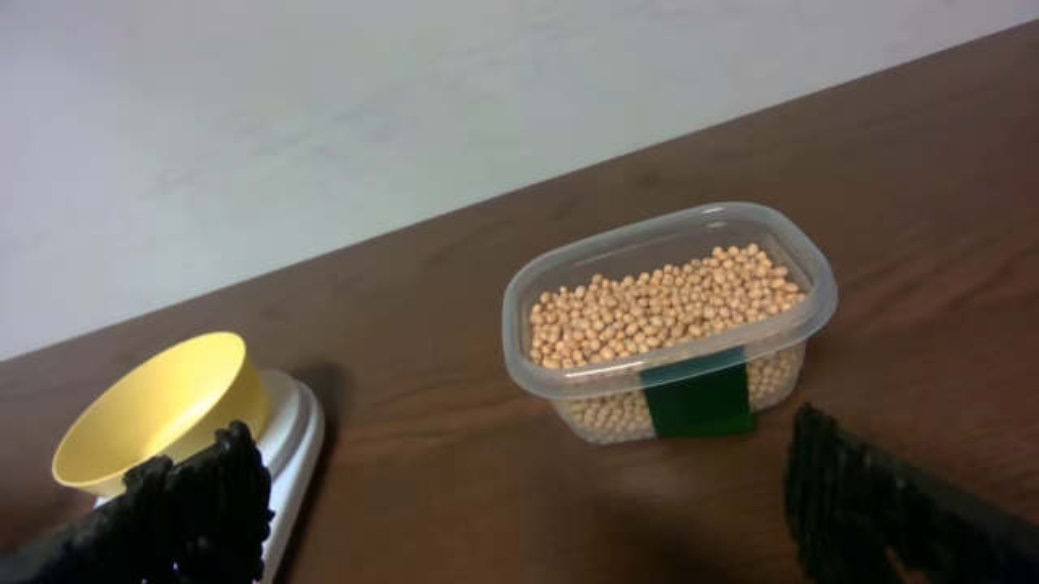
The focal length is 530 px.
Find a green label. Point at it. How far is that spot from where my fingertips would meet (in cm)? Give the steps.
Where the fingertips would meet: pixel (513, 482), depth: about 9.5 cm
Green label: pixel (698, 404), depth: about 25.0 cm
Forward = object depth - fingertip depth = 25.0 - 9.5 = 15.5 cm
Right of the fingertips: about 8.8 cm
Down from the fingertips: about 2.0 cm
Straight-line distance = sqrt(forward^2 + right^2 + down^2) = sqrt(15.5^2 + 8.8^2 + 2.0^2) = 17.9 cm
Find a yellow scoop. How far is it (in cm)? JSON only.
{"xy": [192, 390], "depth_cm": 36.7}
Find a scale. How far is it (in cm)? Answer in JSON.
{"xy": [289, 440], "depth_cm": 33.2}
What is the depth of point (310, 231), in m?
0.632
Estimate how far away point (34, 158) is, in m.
0.573
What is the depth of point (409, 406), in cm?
36.9
